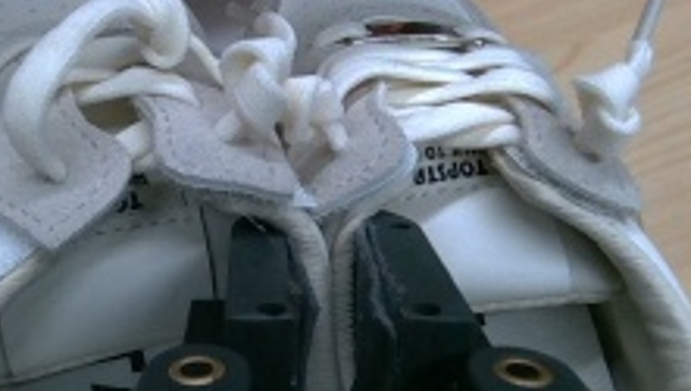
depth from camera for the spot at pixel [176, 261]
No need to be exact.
Roughly 0.10m from the viewpoint.
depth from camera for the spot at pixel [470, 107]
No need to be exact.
Roughly 0.12m from the viewpoint.
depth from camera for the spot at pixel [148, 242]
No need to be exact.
Roughly 0.10m from the viewpoint.
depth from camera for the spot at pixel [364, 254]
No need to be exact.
Roughly 0.10m from the viewpoint.
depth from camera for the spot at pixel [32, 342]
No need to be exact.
Roughly 0.10m from the viewpoint.
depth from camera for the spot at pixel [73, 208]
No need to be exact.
Roughly 0.09m from the viewpoint.
